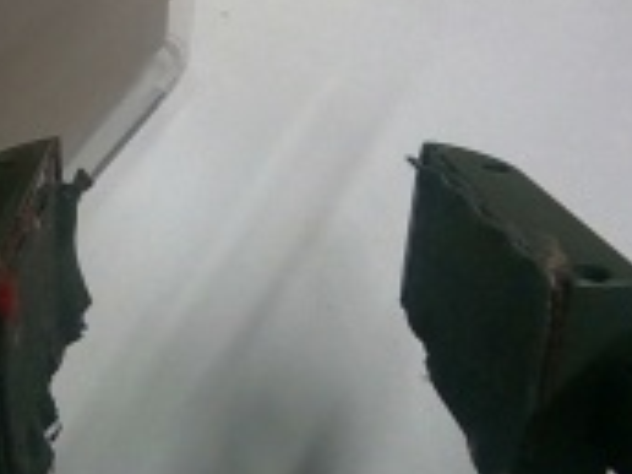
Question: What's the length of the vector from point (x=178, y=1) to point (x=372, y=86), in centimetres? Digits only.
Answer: 4.6

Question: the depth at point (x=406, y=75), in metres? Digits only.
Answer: 0.172

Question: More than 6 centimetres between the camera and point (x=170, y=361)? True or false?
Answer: true

